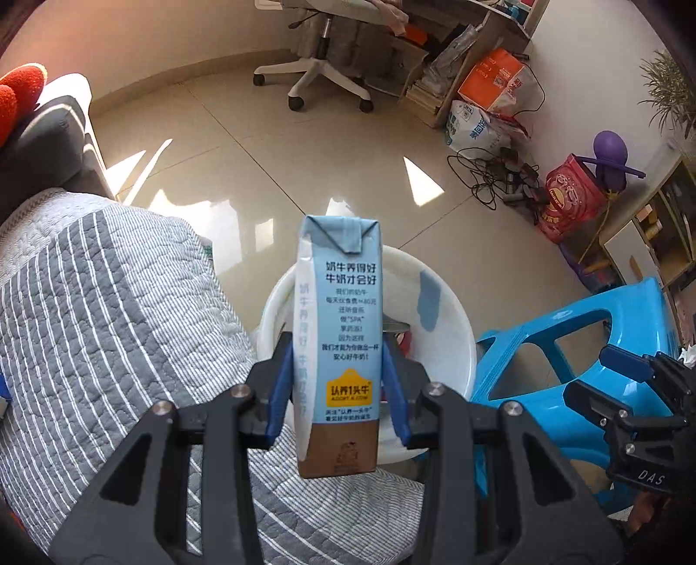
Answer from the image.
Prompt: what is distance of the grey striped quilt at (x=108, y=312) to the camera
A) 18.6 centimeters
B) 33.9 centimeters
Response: A) 18.6 centimeters

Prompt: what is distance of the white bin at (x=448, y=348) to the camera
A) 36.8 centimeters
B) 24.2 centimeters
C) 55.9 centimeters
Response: B) 24.2 centimeters

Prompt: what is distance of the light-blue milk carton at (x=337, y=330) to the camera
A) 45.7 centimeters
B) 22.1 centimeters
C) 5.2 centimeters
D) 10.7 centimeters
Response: D) 10.7 centimeters

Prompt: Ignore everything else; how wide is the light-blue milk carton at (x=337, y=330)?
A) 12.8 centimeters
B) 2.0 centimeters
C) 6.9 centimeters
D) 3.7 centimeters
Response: D) 3.7 centimeters

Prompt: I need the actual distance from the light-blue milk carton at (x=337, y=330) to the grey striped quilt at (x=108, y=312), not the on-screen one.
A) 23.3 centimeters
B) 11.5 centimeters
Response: A) 23.3 centimeters

